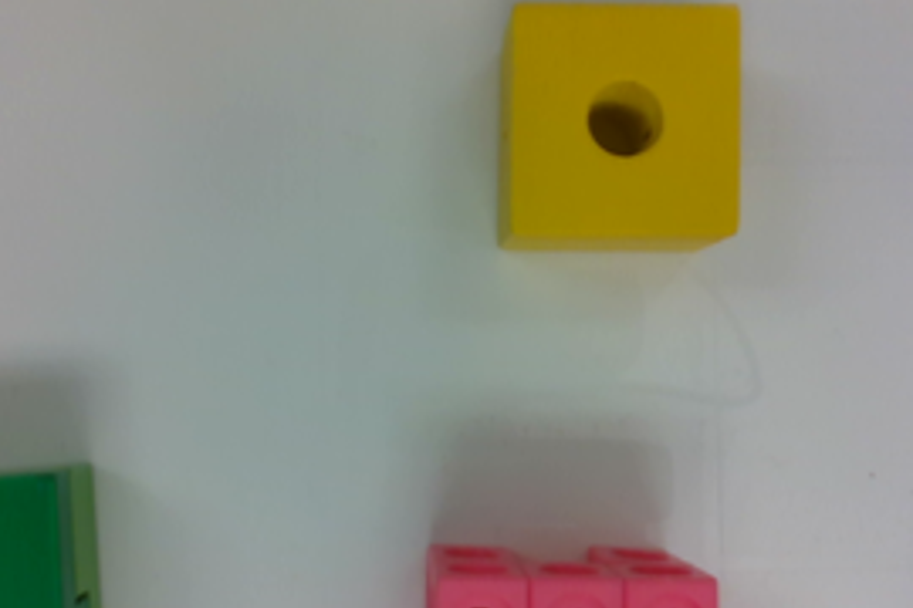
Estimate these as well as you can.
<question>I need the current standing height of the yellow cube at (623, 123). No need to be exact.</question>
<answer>It's 1 in tall.</answer>
